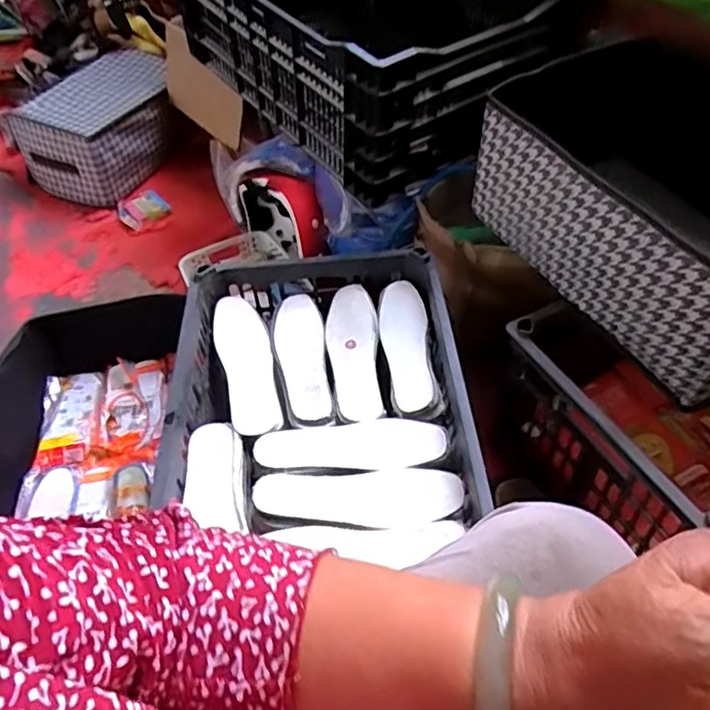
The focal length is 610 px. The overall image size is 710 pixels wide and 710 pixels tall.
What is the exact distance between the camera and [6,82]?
216.4cm

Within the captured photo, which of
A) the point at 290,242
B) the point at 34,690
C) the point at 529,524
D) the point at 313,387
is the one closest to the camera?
the point at 34,690

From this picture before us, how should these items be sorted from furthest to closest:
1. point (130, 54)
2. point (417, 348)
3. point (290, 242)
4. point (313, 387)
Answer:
point (130, 54) → point (290, 242) → point (417, 348) → point (313, 387)

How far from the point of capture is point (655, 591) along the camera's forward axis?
0.692 ft

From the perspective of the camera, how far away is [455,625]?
248 mm

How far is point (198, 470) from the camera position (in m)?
0.714

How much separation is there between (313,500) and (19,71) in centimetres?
206.0

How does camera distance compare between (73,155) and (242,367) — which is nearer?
(242,367)

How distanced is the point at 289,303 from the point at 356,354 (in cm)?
14.0

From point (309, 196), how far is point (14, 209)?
2.971 feet

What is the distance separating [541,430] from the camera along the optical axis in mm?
830

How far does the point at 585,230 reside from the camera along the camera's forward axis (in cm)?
69.3

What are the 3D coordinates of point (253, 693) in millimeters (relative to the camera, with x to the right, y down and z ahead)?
(-44, 146, 265)

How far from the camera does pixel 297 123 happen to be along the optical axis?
99.8 centimetres

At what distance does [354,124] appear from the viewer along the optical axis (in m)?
0.857

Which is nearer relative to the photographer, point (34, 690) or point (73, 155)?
point (34, 690)

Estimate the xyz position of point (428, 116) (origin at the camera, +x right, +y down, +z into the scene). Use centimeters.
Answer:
(10.6, -34.2, 88.0)

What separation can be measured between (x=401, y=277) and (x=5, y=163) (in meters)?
1.404

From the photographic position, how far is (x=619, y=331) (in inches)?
28.26

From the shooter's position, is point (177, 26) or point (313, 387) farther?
point (177, 26)

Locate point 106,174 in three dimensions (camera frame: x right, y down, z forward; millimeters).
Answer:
(-626, -454, 1546)

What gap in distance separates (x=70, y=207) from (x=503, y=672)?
162.1cm

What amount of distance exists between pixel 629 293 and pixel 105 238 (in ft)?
3.752
